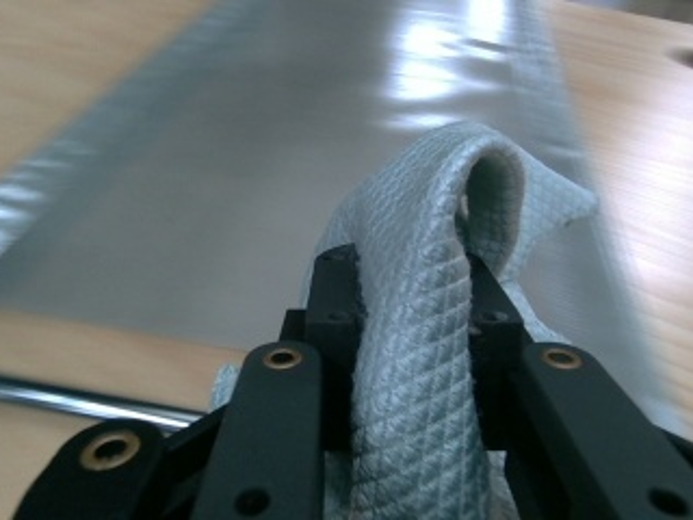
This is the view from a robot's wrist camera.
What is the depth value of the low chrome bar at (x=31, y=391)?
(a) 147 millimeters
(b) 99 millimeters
(a)
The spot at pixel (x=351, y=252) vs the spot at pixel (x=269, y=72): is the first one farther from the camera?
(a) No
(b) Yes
(a)
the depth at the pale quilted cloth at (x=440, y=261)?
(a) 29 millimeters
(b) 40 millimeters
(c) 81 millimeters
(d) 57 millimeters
(c)
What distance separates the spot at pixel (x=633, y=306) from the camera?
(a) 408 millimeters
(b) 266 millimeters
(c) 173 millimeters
(c)
